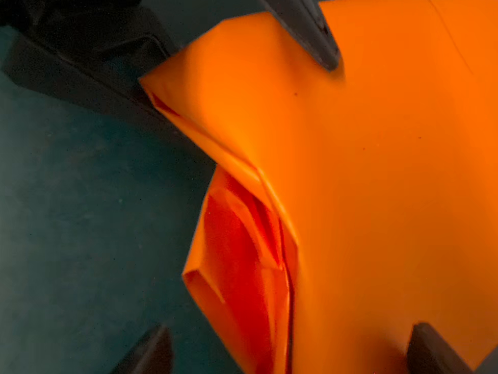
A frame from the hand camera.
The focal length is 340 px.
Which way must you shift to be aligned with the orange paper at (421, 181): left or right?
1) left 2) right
2)
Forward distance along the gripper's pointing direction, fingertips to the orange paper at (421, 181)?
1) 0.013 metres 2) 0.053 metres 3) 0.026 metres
2)
